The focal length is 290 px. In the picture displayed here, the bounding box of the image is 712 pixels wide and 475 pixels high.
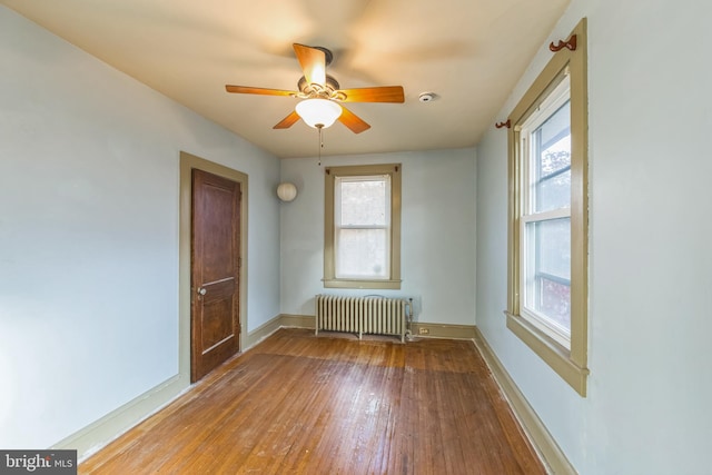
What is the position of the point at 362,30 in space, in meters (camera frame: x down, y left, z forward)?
(-1.17, -0.03, 1.65)

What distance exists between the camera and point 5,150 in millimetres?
1499

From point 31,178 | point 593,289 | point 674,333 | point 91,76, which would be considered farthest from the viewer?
point 91,76

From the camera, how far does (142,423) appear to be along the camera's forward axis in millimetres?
2146

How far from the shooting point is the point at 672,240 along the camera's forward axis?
0.91 metres

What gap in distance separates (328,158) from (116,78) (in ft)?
8.33

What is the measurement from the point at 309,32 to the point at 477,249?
3.11m

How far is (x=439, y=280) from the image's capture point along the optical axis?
13.0ft

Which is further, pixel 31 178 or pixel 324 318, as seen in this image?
pixel 324 318

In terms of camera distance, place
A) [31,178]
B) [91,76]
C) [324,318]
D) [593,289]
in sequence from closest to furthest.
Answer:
[593,289] < [31,178] < [91,76] < [324,318]

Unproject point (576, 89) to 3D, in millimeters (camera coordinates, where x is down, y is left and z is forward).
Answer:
(-721, -1076, 1424)

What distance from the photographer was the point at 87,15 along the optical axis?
1551mm

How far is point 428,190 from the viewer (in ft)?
13.1

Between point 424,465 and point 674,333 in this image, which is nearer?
point 674,333

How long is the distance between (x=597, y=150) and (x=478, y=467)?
1.83 meters

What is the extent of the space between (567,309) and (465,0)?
5.75 feet

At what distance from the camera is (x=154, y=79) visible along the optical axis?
2.18 metres

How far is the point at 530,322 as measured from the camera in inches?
83.4

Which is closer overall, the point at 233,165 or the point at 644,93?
the point at 644,93

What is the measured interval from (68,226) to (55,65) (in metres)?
0.94

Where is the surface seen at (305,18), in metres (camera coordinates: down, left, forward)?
(-1.16, 0.27, 1.55)

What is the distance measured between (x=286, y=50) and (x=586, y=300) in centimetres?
215

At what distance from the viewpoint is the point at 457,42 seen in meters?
1.76
